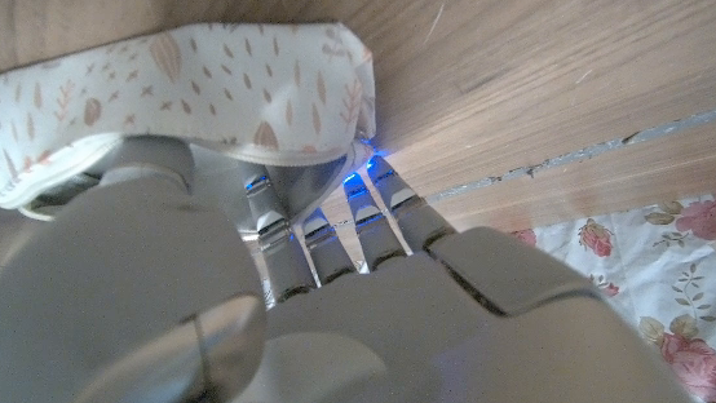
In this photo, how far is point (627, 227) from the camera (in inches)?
15.89

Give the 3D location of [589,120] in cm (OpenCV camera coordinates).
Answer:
(13.7, -4.4, 18.5)

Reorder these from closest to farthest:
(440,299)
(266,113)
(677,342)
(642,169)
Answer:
(440,299) → (266,113) → (642,169) → (677,342)

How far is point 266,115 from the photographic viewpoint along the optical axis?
0.088m

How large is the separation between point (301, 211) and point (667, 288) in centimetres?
46.0

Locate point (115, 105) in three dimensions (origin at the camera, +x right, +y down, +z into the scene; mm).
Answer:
(-73, -27, 82)

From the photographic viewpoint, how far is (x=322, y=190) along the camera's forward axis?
0.122 meters

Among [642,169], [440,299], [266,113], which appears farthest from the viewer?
[642,169]

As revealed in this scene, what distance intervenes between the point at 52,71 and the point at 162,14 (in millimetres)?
44

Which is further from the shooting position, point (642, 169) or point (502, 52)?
point (642, 169)

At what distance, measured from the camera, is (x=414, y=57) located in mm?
122

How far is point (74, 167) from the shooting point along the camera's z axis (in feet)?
0.290

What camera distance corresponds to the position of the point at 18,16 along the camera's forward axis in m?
0.084

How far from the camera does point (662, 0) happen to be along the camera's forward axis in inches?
4.47

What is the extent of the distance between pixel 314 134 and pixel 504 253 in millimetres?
62

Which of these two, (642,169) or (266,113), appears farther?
(642,169)

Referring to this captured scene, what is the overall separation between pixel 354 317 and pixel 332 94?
0.207 ft

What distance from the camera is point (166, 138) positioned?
81 millimetres

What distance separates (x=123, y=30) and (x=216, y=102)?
3.9 cm

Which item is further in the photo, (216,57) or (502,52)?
(502,52)

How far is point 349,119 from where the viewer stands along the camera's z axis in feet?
0.321

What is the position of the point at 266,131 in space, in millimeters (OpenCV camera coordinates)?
(-29, -20, 88)

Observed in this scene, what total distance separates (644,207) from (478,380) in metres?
0.486
